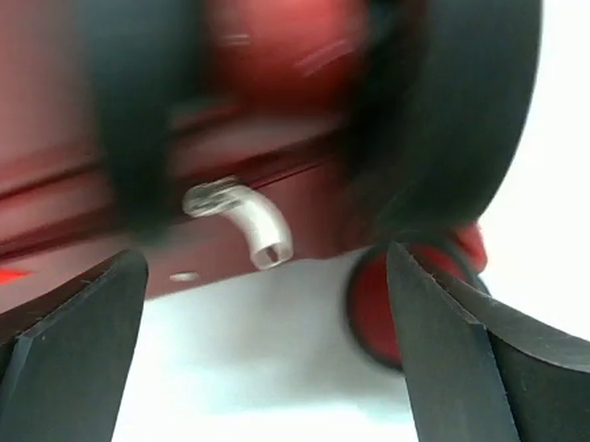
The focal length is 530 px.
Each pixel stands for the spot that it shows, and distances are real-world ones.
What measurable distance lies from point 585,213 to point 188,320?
0.644 feet

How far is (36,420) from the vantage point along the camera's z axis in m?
0.086

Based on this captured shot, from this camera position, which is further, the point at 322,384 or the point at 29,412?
the point at 322,384

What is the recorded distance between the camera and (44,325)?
3.57 inches

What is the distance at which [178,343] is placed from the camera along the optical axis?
27.1 cm

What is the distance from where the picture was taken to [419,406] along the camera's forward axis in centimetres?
12.1

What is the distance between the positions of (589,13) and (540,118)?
0.245 feet

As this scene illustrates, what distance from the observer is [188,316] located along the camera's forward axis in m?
0.275

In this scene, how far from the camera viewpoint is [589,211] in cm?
23.3

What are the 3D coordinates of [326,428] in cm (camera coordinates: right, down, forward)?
(1.3, 8.8, 23.0)

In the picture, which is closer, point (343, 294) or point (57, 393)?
point (57, 393)

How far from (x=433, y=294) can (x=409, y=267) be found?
0.022 meters

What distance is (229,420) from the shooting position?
24.5 centimetres

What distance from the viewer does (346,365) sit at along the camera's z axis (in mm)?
238

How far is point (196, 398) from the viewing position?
0.836 feet

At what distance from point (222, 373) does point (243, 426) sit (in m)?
0.027

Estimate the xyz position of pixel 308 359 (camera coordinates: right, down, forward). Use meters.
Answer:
(0.006, 0.063, 0.245)

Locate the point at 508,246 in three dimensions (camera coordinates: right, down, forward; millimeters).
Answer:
(96, 11, 238)

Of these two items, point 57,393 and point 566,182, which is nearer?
point 57,393

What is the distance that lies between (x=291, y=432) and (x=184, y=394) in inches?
2.29

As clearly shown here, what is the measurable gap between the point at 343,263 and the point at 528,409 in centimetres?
19.4
